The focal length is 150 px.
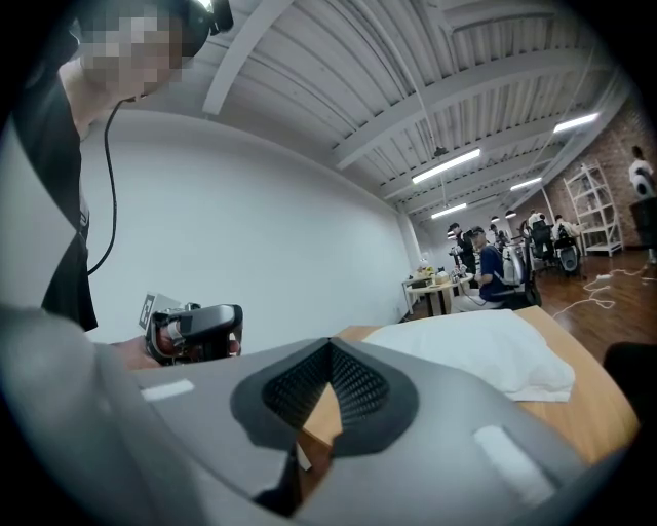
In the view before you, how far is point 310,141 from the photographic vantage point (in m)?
1.820

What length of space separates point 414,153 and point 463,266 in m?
2.232

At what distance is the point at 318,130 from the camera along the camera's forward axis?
1691 millimetres

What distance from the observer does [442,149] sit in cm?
155.5

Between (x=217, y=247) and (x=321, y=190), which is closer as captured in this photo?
(x=217, y=247)

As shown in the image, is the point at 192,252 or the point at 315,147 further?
the point at 315,147

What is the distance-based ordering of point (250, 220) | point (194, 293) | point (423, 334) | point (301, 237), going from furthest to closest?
point (301, 237) → point (250, 220) → point (194, 293) → point (423, 334)

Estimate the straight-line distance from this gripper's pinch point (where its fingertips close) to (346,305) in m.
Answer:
1.730

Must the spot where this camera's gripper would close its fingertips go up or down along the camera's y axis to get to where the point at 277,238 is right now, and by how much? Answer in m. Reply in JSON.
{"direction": "up", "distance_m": 0.255}

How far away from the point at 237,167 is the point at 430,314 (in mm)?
2958

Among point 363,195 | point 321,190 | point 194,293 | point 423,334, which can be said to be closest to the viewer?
point 423,334

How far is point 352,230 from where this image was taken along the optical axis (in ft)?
7.366

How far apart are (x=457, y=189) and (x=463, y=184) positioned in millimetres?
239

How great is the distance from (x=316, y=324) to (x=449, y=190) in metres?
4.991

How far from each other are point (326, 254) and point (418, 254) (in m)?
3.672

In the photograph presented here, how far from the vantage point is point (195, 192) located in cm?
85.3

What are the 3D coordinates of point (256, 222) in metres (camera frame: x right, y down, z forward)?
(-0.604, -0.326, 1.185)

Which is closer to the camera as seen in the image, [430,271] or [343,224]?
[343,224]

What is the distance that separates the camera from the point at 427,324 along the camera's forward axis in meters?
0.442

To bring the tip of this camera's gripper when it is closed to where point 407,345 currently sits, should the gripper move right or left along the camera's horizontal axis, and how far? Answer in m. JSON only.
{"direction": "right", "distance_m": 0.241}

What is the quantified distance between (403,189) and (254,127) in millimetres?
3139

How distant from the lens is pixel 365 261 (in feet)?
7.617

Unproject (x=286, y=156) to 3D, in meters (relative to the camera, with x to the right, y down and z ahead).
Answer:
(-0.504, -1.245, 1.593)

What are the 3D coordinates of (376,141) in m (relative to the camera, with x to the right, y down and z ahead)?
(0.610, -1.579, 1.681)

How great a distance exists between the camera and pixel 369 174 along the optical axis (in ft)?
9.554

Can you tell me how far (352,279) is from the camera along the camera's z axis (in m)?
1.962

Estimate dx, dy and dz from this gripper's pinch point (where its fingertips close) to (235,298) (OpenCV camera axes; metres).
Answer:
(-0.632, 0.195, 0.840)
